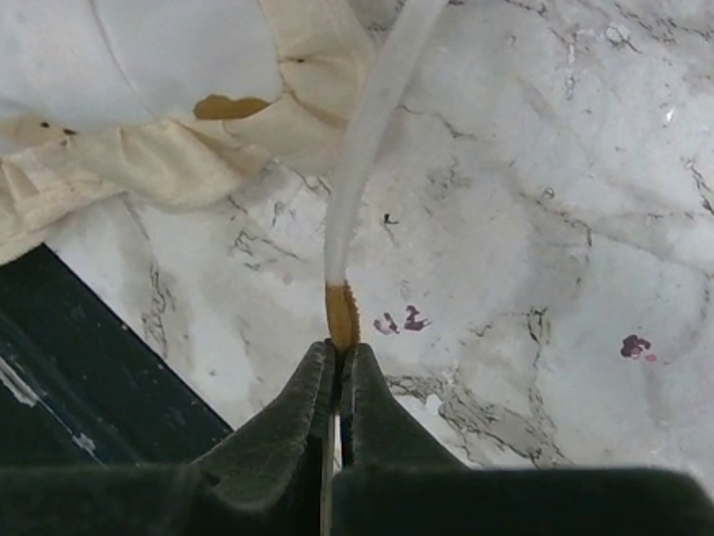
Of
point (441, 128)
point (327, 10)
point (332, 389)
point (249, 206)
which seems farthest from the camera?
point (249, 206)

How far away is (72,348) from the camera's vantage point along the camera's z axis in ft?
0.989

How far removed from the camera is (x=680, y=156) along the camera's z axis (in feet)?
0.677

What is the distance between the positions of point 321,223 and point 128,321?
0.345ft

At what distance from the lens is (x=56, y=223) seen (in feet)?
0.961

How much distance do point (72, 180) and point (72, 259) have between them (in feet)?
0.145

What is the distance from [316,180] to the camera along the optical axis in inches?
9.85

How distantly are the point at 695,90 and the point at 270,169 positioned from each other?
0.154 m

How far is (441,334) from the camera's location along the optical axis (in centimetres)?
24.2

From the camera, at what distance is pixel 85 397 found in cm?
30.2

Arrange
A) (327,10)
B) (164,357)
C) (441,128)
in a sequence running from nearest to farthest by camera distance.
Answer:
(327,10) → (441,128) → (164,357)

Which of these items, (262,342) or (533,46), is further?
(262,342)

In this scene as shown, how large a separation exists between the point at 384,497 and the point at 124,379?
286 mm

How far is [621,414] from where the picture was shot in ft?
0.735

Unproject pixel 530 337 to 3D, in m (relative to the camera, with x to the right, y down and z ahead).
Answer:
(0.063, 0.025, 0.231)

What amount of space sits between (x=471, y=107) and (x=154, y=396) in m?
0.186

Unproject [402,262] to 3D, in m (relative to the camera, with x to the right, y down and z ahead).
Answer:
(0.017, -0.002, 0.243)

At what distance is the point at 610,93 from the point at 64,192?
0.216 m

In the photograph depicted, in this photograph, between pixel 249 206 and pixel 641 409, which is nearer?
pixel 641 409

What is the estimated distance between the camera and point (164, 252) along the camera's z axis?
0.915ft

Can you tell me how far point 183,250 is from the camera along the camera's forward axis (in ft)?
0.903

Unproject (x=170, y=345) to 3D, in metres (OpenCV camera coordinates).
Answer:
(-0.082, 0.034, 0.284)
